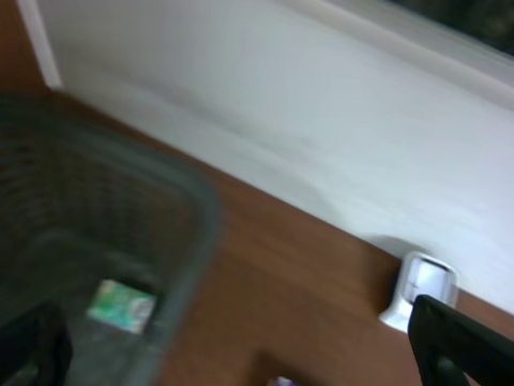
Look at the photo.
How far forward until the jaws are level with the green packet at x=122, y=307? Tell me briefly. Roughly 29.2 centimetres.
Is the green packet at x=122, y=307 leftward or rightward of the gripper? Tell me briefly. For the green packet at x=122, y=307, it's left.
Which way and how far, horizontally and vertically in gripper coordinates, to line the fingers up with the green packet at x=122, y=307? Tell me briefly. It's 16.6 centimetres left and 28.1 centimetres down.
